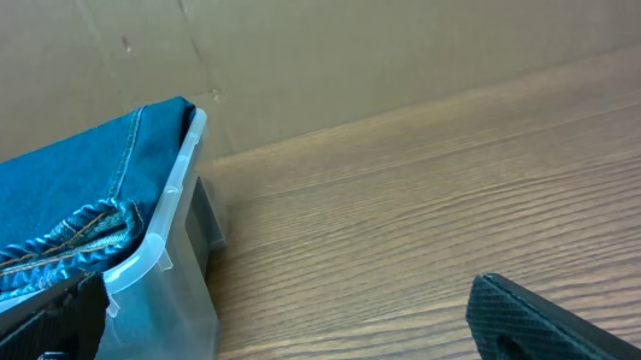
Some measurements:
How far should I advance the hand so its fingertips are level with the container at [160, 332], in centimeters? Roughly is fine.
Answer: ~10 centimeters.
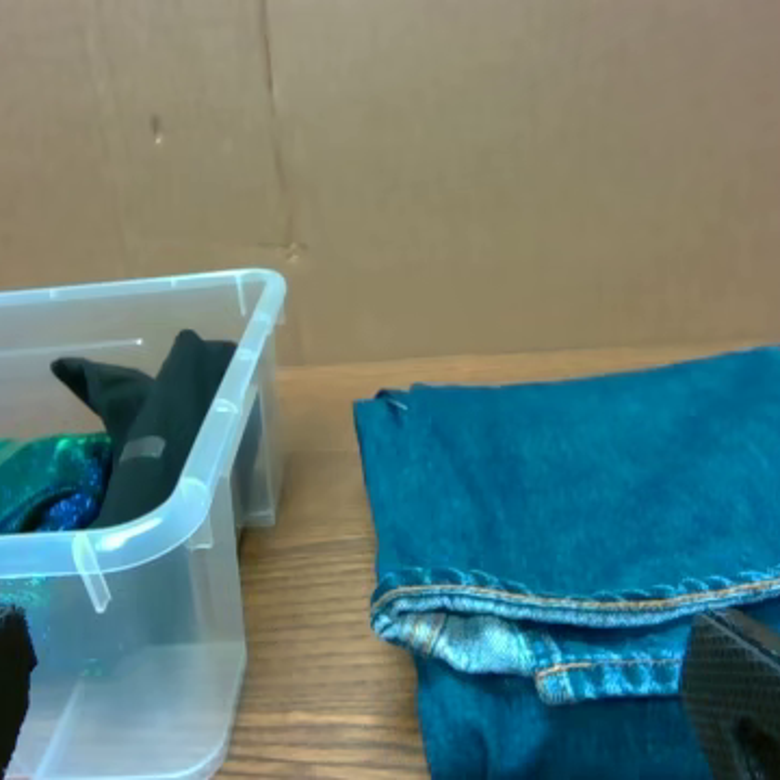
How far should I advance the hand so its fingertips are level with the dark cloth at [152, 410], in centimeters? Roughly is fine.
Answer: ~25 centimeters.
